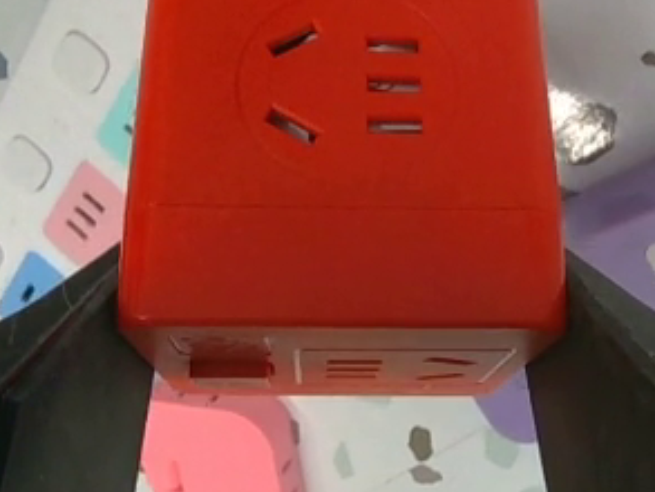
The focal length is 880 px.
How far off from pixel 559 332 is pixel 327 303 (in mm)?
31

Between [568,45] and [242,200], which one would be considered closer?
[242,200]

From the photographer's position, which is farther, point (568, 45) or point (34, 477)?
point (568, 45)

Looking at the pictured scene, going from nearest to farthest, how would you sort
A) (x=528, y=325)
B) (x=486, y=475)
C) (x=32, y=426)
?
(x=32, y=426) < (x=528, y=325) < (x=486, y=475)

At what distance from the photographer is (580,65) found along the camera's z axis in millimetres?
219

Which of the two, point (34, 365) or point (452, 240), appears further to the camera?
point (452, 240)

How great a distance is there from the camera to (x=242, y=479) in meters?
0.309

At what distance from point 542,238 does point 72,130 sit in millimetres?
170

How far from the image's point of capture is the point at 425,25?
0.416ft

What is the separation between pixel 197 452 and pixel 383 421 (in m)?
0.066

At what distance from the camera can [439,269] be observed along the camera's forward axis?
11.4 centimetres

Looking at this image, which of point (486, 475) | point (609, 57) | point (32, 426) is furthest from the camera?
point (486, 475)

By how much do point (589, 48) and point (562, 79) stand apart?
0.035 ft

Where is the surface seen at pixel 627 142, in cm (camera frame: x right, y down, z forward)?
(7.7, -2.7, 22.3)

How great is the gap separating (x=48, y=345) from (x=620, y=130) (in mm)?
168

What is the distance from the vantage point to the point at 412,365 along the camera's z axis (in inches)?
5.11

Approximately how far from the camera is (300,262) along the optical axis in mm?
114

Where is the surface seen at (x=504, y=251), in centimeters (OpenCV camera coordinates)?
(2.3, 0.1, 11.6)

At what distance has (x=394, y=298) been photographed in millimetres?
113

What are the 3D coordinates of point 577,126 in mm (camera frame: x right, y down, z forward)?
(65, -31, 226)

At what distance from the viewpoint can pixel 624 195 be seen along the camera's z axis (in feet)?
0.700

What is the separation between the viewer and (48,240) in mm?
273
